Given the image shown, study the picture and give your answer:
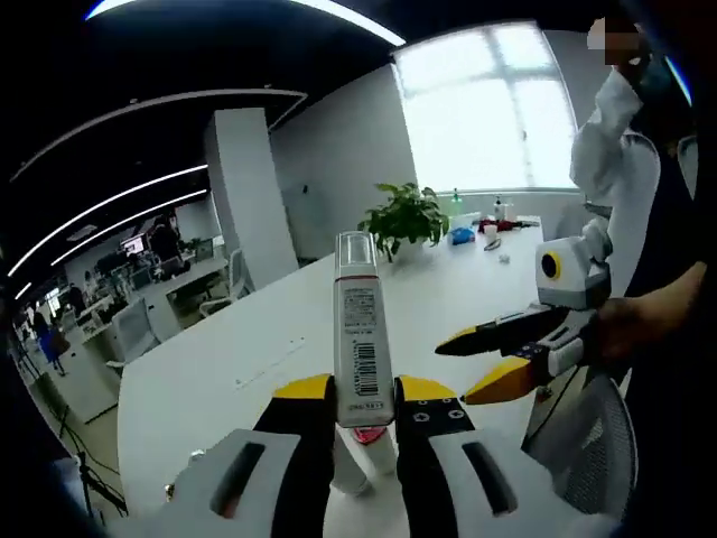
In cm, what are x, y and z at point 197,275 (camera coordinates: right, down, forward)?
(-172.2, 6.3, 204.3)

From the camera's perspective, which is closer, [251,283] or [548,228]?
[548,228]

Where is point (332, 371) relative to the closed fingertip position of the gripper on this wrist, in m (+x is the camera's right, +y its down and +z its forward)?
(-0.068, 0.183, 0.380)

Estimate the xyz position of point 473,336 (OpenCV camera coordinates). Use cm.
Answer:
(11.4, 7.0, 21.9)

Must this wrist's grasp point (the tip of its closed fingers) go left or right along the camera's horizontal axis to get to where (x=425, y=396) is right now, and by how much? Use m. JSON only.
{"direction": "right", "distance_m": 0.027}

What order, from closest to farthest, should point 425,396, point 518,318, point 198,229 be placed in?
point 425,396
point 518,318
point 198,229

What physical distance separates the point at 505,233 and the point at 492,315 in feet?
2.75

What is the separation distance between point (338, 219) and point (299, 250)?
1187mm

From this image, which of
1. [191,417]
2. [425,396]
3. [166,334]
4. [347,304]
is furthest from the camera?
[166,334]

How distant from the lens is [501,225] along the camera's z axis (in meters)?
1.22

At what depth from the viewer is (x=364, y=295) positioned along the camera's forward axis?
13.0 cm

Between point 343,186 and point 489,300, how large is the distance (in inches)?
108.02

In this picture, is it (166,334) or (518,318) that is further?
(166,334)

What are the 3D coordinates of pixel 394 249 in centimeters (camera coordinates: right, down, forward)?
(13.7, -8.5, 101.1)

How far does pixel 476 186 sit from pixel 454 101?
91.4cm

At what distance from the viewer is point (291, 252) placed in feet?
10.47

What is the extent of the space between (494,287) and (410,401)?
723mm

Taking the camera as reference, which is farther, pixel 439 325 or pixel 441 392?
pixel 439 325

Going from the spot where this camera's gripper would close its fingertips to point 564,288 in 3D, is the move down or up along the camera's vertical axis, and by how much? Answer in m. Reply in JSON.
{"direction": "up", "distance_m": 0.033}

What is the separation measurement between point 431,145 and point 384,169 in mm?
636

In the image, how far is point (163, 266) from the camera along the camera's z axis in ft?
8.66

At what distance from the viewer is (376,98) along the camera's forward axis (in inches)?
88.09

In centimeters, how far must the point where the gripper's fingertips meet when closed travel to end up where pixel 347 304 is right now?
3.2

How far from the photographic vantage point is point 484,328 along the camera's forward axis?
0.22 meters

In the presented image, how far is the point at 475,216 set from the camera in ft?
4.71

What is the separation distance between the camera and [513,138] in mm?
1611

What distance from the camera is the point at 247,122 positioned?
7.818 feet
